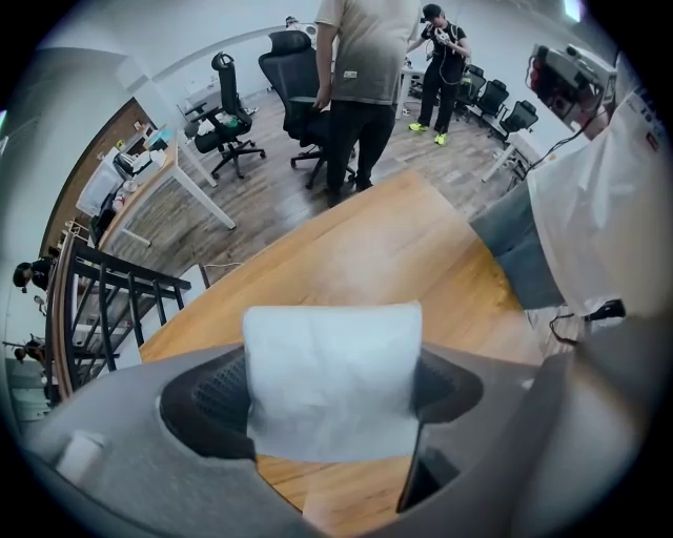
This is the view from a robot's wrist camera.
### the white packet at (330, 357) vs the surface at (428, 221), which is further away
the surface at (428, 221)

### the surface at (398, 147) vs the surface at (208, 309), which is further away
the surface at (398, 147)

### the surface at (221, 206) vs the surface at (315, 264), which is further away
the surface at (221, 206)

### From the camera, how far is the surface at (314, 150), in centimeters?
149.6 cm

### From the camera, how far is the surface at (221, 162), in centimeters?
136.6 cm

